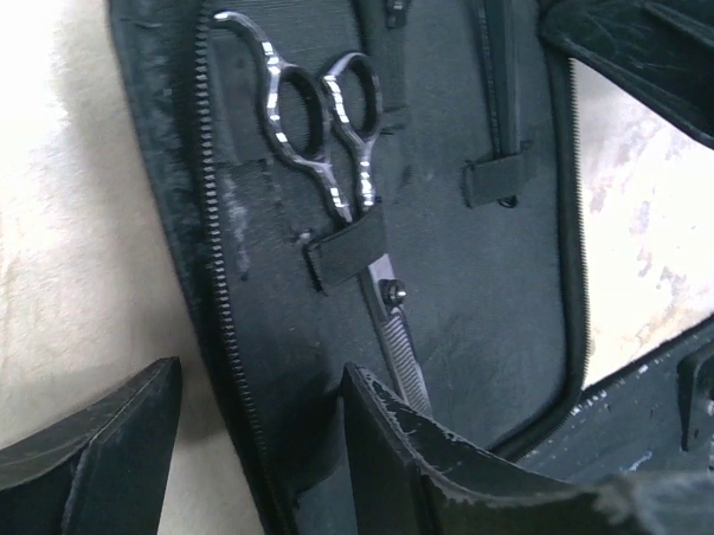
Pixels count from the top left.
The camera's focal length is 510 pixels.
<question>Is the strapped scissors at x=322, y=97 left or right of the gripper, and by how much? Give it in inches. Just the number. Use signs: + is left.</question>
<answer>-0.7</answer>
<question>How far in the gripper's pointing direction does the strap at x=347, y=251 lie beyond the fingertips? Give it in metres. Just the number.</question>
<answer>0.036</answer>
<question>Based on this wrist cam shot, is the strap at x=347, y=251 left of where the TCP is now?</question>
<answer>nope</answer>
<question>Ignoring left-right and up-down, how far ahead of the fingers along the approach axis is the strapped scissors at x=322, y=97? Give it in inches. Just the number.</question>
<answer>2.4</answer>
